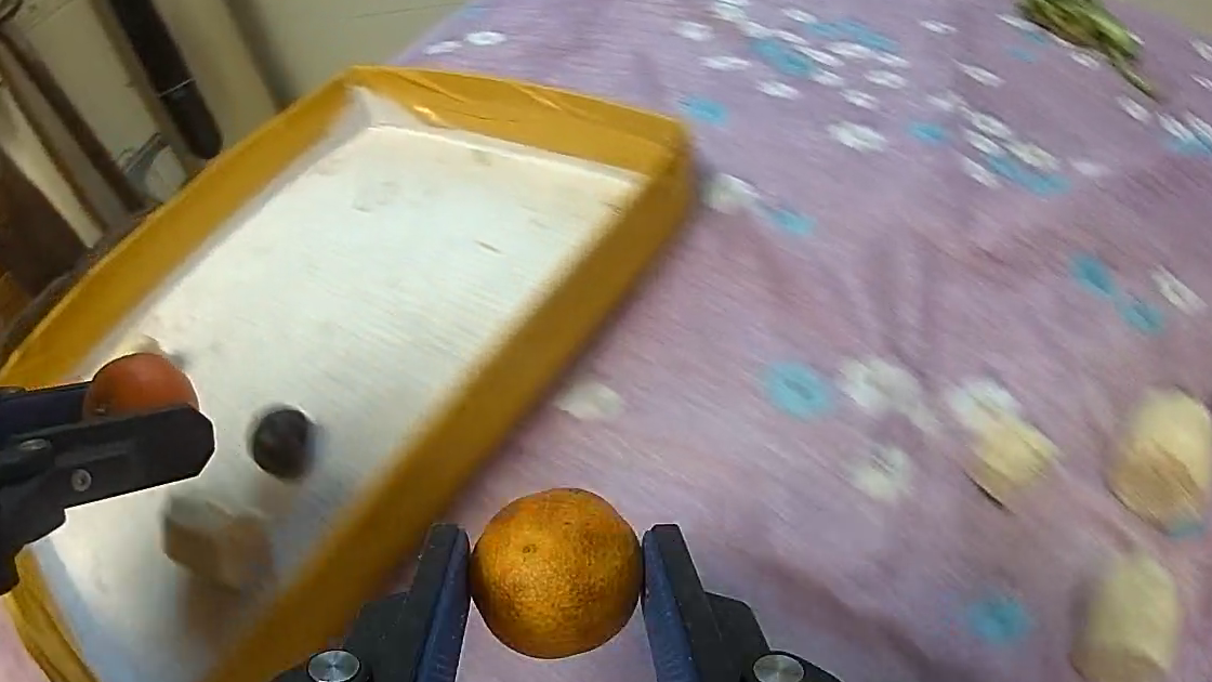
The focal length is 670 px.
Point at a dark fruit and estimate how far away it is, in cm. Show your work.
Position in the image: (284, 432)
Edges: (278, 478), (284, 405)
Span in the image = sqrt((284 - 278)**2 + (478 - 405)**2) = 73 px
True span ~ 2.7 cm
Distance from the camera = focal length * true span / span in the image = 670 * 2.7 / 73 = 24.8 cm
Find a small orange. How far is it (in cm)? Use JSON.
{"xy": [554, 574], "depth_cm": 10.8}
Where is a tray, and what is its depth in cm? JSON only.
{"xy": [398, 261], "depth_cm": 30.0}
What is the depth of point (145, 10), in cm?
132.5
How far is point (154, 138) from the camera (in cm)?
171.0
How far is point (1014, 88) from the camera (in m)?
0.30
